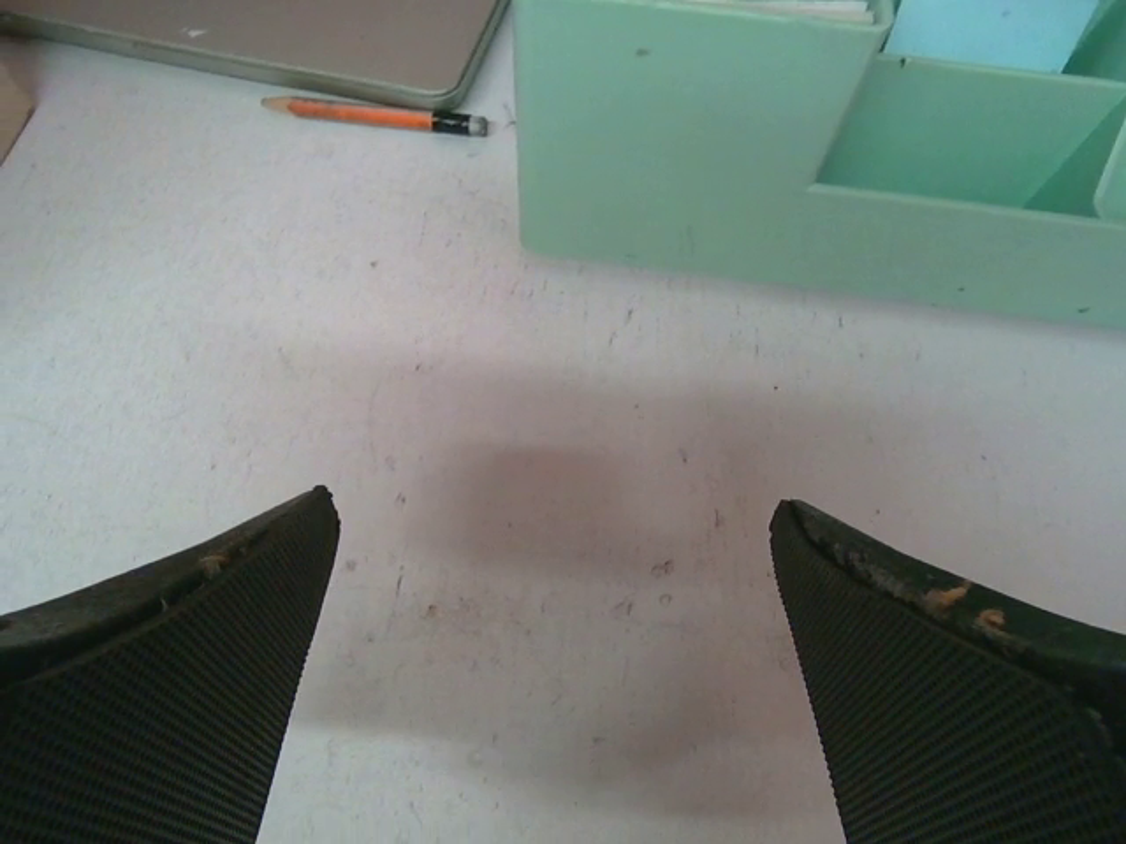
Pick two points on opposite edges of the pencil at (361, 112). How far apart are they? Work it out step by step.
True size ≈ 8.6 cm
Edges: (262, 102), (488, 127)
Size in pixels = √((488 − 262)² + (127 − 102)²) = 227 px
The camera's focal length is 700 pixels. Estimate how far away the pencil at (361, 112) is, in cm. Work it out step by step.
Depth = focal length × true size ÷ size in pixels = 700 × 8.6 ÷ 227 = 26.5 cm
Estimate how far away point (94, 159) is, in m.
0.247
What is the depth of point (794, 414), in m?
0.214
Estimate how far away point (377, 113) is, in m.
0.254
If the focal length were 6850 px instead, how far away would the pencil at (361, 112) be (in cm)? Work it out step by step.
Depth = focal length × true size ÷ size in pixels = 6850 × 8.6 ÷ 227 = 259.5 cm
